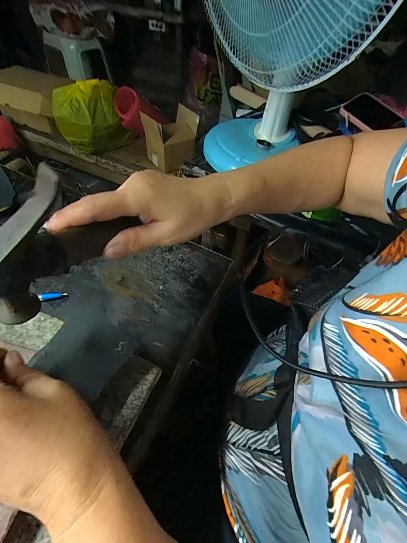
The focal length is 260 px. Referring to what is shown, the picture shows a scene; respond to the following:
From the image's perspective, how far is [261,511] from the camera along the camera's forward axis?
0.27 metres

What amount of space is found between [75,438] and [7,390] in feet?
0.17

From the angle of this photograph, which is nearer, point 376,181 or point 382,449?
point 382,449

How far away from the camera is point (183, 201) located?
21.8cm

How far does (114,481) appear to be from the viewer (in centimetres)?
16.3

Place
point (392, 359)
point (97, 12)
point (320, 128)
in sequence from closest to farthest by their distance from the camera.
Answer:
point (392, 359)
point (320, 128)
point (97, 12)

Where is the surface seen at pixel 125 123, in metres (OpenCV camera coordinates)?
(-0.288, -0.547, 0.971)

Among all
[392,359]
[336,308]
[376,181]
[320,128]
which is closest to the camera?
[392,359]

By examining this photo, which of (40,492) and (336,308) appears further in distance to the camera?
(336,308)

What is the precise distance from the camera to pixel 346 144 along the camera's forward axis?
0.31 meters

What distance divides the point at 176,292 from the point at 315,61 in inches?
17.10

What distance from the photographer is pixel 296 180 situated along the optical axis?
0.923 ft

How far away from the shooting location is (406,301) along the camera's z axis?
0.639 ft

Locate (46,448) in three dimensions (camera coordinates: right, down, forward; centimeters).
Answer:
(-9.3, 10.5, 15.6)

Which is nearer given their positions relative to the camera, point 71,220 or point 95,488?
point 95,488

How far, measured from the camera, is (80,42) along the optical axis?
1.69m

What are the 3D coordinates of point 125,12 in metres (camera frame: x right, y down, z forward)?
(-0.502, -1.673, 1.693)

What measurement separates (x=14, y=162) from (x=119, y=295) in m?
1.14

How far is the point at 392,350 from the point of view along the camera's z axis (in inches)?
7.85

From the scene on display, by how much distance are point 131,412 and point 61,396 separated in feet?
0.28

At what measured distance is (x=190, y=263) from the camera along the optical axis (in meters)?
0.37

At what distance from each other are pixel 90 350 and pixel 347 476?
22.6 centimetres

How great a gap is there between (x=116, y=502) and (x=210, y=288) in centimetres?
23.3
